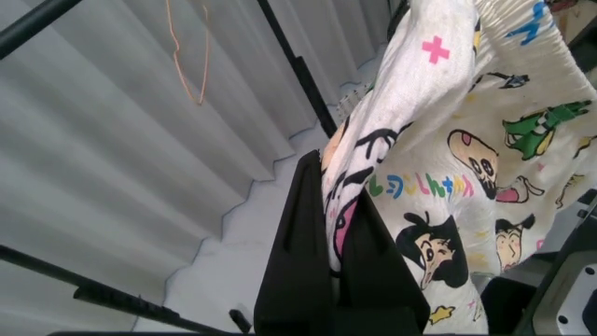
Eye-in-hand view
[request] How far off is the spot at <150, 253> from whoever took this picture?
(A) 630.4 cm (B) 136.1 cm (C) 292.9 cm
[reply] B
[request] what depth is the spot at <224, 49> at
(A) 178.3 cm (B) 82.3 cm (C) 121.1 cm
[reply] C
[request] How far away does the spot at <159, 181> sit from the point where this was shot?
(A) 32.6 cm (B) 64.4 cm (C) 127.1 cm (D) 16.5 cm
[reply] C
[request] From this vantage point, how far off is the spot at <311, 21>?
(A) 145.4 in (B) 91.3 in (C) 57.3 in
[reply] C
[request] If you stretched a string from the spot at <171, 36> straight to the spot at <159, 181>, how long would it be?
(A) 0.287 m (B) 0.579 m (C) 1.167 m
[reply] B
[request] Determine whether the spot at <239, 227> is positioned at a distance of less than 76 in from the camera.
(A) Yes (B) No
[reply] A
